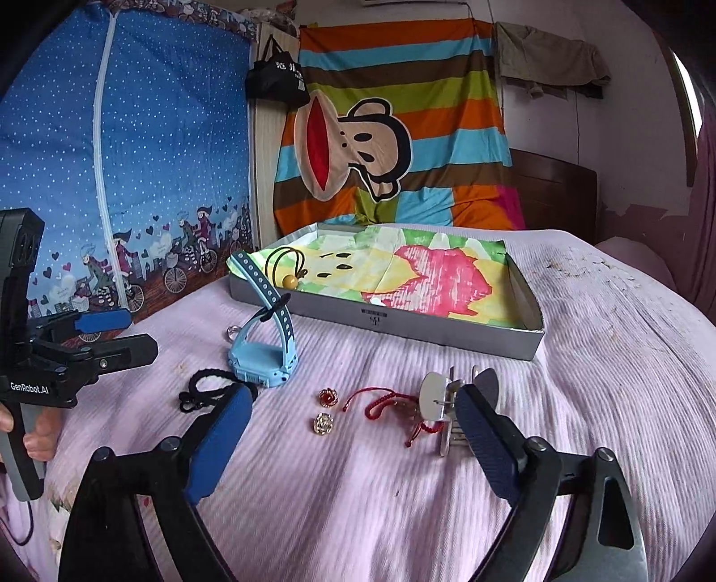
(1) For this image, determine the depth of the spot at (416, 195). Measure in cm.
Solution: It's about 124.7 cm away.
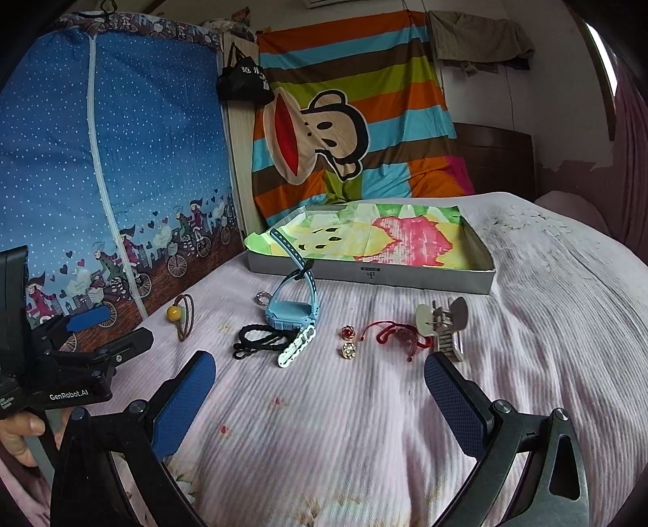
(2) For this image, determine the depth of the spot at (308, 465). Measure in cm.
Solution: It's about 12.7 cm away.
